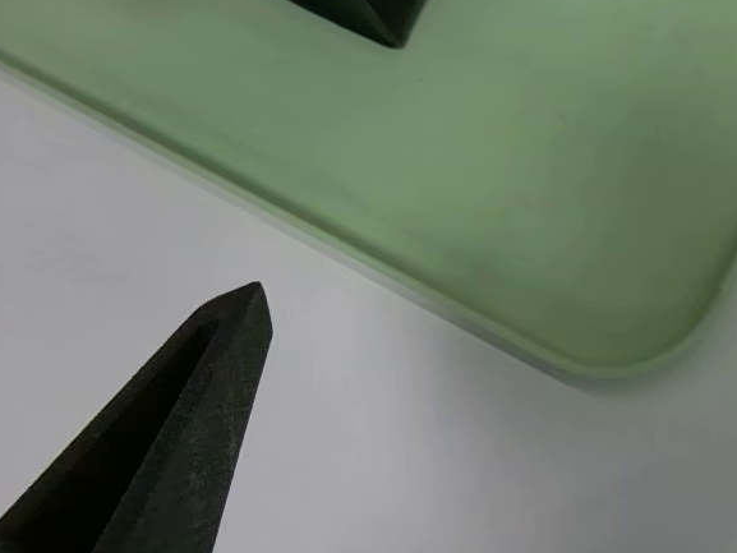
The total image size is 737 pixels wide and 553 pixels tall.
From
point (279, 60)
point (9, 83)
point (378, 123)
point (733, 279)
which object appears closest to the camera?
point (733, 279)

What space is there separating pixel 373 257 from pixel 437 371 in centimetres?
4.5

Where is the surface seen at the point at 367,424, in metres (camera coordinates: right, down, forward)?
(0.000, 0.047, 0.264)

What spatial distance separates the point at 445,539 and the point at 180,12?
223 mm

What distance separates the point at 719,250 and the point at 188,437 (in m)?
0.187

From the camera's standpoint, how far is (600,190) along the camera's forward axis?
25.2cm

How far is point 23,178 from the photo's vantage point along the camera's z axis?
0.350 meters

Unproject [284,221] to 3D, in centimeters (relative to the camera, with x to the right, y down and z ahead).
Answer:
(-2.7, -1.8, 29.2)

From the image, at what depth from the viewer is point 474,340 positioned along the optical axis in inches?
10.15

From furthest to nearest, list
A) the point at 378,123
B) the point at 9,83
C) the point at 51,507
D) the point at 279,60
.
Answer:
the point at 9,83
the point at 279,60
the point at 378,123
the point at 51,507

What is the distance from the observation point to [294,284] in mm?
289

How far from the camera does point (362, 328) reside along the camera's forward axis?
274 millimetres

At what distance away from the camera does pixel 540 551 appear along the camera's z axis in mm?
231

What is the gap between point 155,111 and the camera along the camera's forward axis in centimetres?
33.2

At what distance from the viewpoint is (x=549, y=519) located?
233 millimetres

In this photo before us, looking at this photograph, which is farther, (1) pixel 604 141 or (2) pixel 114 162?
(2) pixel 114 162

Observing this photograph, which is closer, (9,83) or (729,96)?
(729,96)

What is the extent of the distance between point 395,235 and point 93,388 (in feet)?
0.402

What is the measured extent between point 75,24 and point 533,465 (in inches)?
9.98

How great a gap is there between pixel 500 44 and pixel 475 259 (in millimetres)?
75

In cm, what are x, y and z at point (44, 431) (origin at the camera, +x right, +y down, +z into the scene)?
(-11.3, 5.6, 31.4)

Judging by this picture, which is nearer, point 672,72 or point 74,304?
point 672,72

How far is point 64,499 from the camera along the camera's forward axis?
0.085 metres
